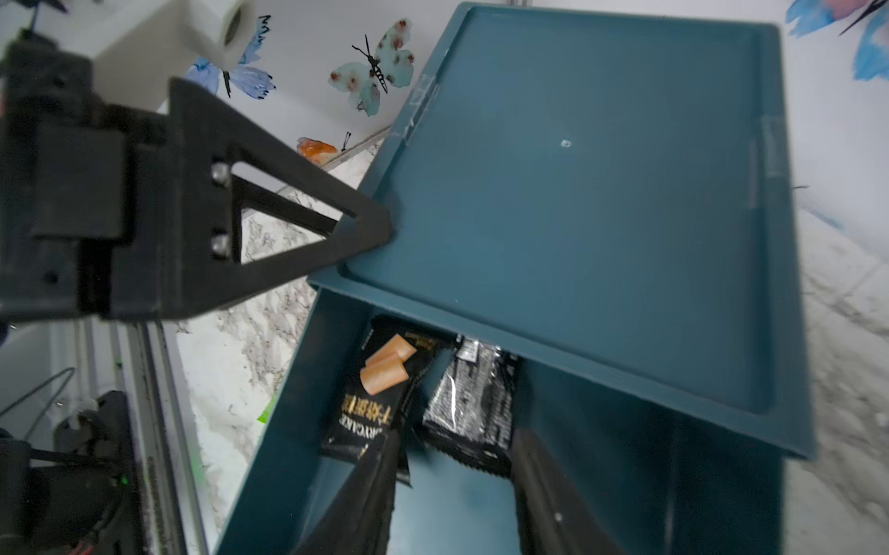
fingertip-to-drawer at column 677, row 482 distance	12.7 cm
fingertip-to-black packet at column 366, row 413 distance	7.8 cm
